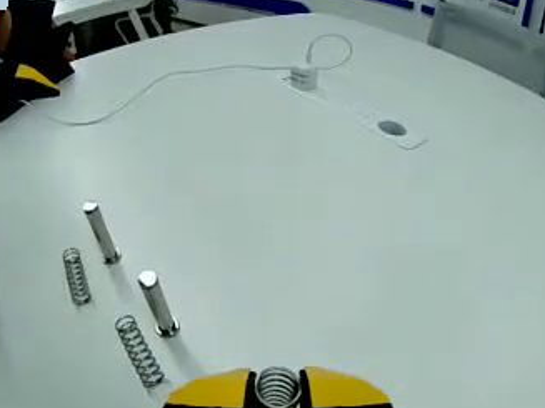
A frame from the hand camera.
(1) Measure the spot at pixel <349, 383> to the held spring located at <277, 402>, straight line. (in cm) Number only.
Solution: 2.7
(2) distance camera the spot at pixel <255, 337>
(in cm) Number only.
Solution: 22.4
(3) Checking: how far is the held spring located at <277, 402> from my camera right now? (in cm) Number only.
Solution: 10.2
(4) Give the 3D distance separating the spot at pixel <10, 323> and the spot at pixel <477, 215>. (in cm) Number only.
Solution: 44.4
